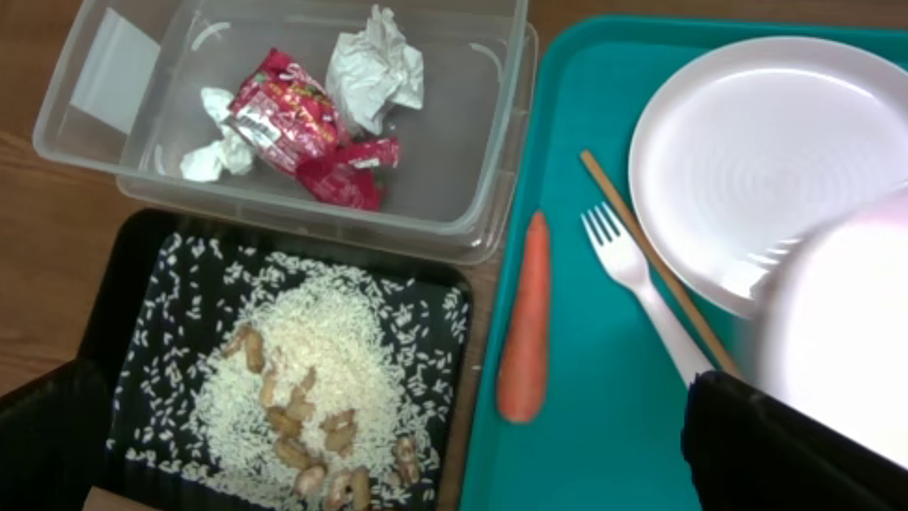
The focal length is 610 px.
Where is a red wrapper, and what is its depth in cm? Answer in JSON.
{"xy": [288, 122], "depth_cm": 42.3}
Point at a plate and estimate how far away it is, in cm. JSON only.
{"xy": [793, 124], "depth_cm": 38.4}
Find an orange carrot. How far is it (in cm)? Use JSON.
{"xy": [528, 338], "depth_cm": 36.9}
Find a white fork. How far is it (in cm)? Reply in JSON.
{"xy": [618, 252], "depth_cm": 38.4}
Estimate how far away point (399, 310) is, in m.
0.41
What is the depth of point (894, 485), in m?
0.06
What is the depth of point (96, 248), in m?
0.49
